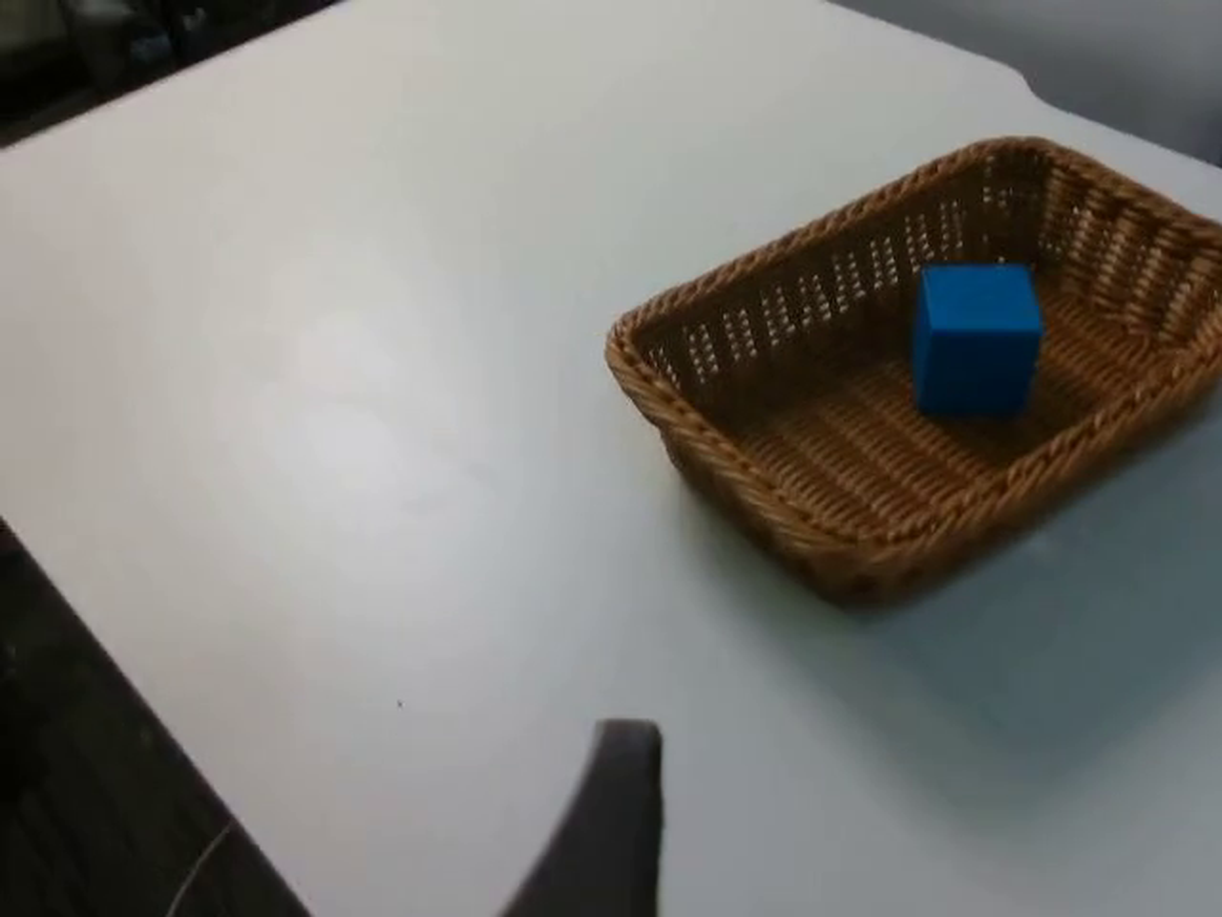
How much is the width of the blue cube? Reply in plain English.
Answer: Around 0.057 meters across.
